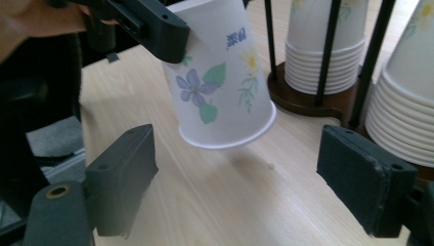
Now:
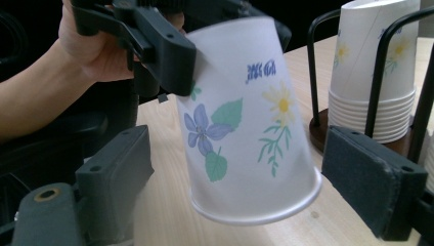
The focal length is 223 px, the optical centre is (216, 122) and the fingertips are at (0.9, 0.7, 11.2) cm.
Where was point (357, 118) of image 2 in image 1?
[312, 69]
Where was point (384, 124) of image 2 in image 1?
[335, 74]
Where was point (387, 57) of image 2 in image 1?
[342, 4]
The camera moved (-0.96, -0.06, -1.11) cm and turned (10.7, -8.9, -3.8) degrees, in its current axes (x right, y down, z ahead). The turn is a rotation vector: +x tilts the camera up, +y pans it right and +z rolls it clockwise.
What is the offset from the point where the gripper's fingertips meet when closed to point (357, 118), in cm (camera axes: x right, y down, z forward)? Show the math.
Match in image 1: (312, 69)
Lens distortion: small
With the camera's turn undone = (312, 69) rotated by (-10.7, 8.9, 3.8) degrees = (356, 117)
Disparity in x = 356 - 357 = -1 px, too small to triangulate
Estimated depth ≈ 20.9 cm
Right of the camera = (x - centre x) * depth / focal length = (357 - 216) * 20.9 / 223 = 13.2 cm
Down from the camera = (y - centre y) * depth / focal length = (118 - 122) * 20.9 / 223 = -0.4 cm
From the fingertips = (right, down, depth) - fingertips = (13.2, -0.4, 20.9) - (0.9, 0.7, 11.2) = (12.3, -1.1, 9.7) cm
Between the fingers? no
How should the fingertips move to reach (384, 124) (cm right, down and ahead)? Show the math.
Match in image 1: (335, 74)
Lens distortion: small
With the camera's turn undone = (335, 74) rotated by (-10.7, 8.9, 3.8) degrees = (383, 123)
Disparity in x = 383 - 384 = -1 px, too small to triangulate
Estimated depth ≈ 20.2 cm
Right of the camera ≈ 15.4 cm
Down from the camera ≈ 0.2 cm
From the fingertips = (right, down, depth) - fingertips = (15.4, 0.2, 20.2) - (0.9, 0.7, 11.2) = (14.5, -0.5, 9.0) cm
Between the fingers? no
